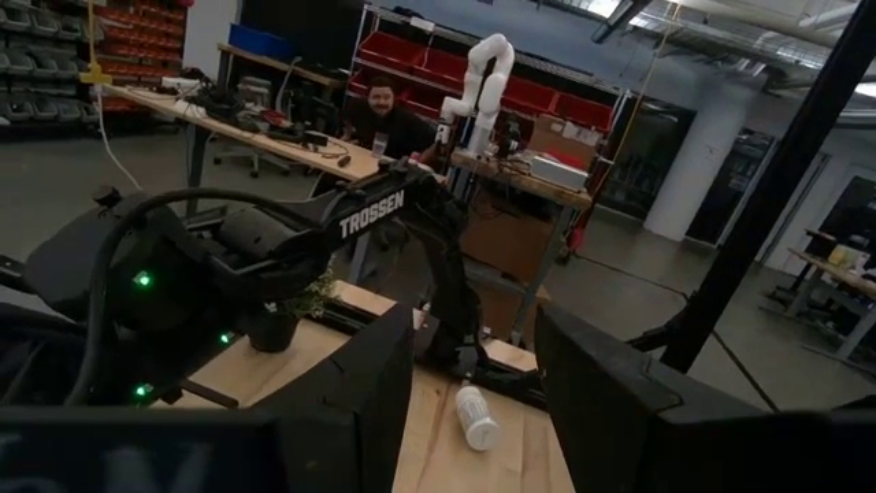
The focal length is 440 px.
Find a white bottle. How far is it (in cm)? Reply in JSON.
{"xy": [472, 411], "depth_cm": 66.7}
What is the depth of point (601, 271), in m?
4.711
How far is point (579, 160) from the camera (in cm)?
292.1
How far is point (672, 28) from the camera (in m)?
4.890
